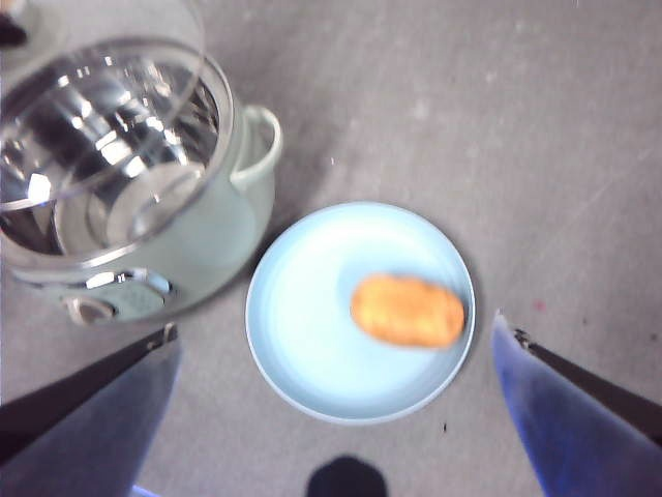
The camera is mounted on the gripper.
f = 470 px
Which direction should the gripper move sideways to give the brown potato a wide berth? Answer: left
Tell me the name of whichever is closer to the gripper's fingertips, the lid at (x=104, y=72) or the light-blue plate at (x=336, y=373). Answer: light-blue plate
In the camera image, is the brown potato up or down from the lid? Answer: down
